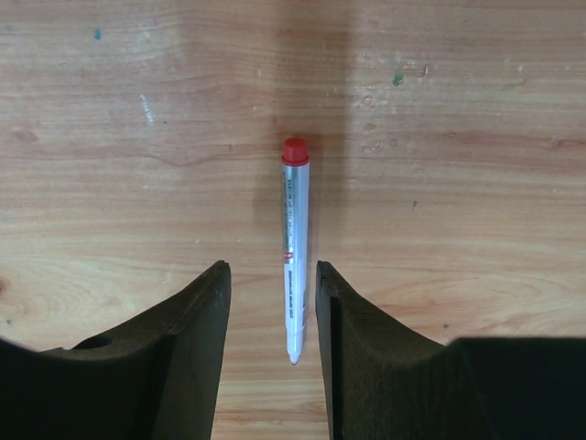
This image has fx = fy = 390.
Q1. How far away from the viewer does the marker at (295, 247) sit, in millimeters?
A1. 171

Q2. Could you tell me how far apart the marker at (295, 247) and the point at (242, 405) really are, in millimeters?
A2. 140

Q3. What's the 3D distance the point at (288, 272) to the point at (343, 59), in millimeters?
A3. 93

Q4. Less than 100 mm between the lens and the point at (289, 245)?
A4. no

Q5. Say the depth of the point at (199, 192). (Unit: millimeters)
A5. 165

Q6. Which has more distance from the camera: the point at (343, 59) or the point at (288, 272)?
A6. point at (288, 272)

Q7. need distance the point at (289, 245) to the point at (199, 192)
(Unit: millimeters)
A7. 44

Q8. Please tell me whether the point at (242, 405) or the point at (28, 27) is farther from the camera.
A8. point at (242, 405)

